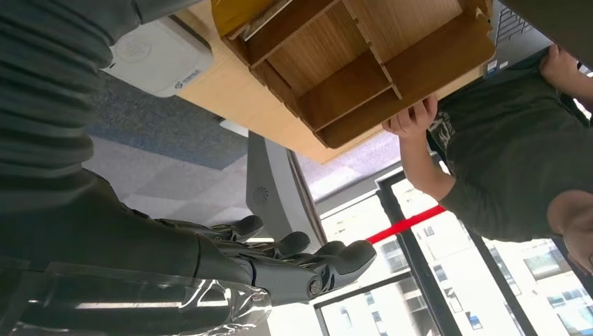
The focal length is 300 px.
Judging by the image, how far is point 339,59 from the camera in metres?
0.34

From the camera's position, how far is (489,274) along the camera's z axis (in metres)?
3.10

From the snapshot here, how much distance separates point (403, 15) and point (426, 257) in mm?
3573

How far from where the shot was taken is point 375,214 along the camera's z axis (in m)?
3.85

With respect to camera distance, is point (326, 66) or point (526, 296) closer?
point (326, 66)

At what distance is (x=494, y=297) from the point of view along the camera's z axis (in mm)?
3024

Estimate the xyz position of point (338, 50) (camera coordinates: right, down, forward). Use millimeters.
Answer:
(47, -132, 328)

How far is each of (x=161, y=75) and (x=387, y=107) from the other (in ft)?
0.81

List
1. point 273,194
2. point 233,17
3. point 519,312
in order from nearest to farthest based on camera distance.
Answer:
point 233,17 → point 273,194 → point 519,312

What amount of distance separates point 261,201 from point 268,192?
0.07 m

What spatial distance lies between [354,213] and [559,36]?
3.75 meters

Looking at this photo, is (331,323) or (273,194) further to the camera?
(331,323)

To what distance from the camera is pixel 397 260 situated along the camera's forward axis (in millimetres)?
3536

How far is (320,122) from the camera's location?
344mm

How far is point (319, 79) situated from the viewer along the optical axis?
35.3cm

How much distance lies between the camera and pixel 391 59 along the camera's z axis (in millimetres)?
338

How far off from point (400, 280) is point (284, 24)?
12.173 feet

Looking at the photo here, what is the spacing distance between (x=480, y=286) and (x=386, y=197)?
137.0 centimetres

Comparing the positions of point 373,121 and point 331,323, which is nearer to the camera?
point 373,121

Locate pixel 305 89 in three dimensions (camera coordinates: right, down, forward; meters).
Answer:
(0.012, -0.099, 0.360)

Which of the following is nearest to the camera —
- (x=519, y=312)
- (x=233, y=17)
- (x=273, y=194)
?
(x=233, y=17)

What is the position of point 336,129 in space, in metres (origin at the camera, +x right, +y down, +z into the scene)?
(0.048, -0.051, 0.361)

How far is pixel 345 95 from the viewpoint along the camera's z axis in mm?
334
